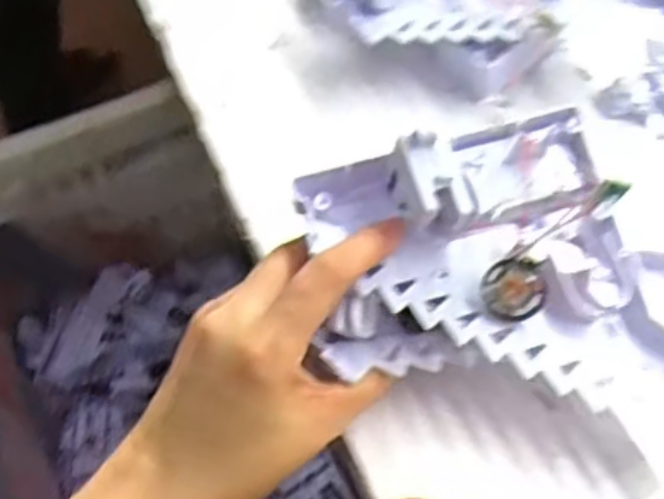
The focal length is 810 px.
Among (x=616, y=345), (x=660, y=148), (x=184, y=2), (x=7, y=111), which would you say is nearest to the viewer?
(x=616, y=345)

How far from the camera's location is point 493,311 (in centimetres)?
33.6

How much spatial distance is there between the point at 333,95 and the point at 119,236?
63.3cm

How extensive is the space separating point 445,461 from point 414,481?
0.053 ft

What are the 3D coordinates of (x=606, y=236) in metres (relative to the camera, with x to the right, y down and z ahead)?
(0.117, -0.006, 0.342)

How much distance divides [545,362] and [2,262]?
2.611ft

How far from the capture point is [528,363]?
0.33m

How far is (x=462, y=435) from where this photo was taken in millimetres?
354

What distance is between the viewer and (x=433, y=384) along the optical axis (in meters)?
0.37

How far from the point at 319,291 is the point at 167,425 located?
85mm

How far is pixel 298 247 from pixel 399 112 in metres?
0.17

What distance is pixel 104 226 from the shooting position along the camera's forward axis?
40.44 inches

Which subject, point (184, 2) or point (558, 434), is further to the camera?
point (184, 2)

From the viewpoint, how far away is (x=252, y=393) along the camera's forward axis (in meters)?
0.32

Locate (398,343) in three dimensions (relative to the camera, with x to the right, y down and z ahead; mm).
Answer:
(29, 41, 351)

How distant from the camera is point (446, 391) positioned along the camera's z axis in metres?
0.37

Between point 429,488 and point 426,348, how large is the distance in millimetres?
59

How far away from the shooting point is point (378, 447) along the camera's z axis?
349 mm

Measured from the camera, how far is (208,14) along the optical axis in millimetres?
535

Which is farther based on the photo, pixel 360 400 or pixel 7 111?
pixel 7 111

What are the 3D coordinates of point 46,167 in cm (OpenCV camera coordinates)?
(-32.2, -9.2, 92.8)

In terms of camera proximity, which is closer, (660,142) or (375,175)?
(375,175)

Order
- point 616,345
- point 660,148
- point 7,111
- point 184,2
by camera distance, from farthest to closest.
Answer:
point 7,111 > point 184,2 > point 660,148 > point 616,345
